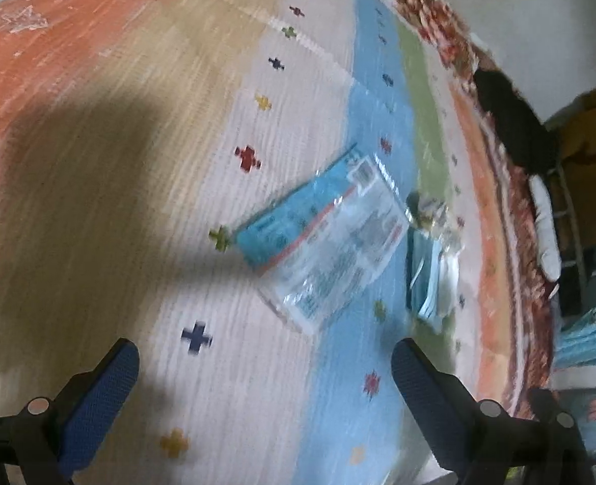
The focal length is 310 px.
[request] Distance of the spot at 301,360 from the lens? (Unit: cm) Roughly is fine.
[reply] 18
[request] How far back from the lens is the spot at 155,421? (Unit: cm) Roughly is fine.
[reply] 12
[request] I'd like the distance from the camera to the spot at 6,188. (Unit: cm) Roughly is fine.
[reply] 10
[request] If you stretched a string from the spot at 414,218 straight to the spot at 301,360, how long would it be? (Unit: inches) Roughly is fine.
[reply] 8
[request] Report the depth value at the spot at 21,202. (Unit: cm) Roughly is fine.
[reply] 10
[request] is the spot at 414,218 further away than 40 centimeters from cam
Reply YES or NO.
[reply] NO
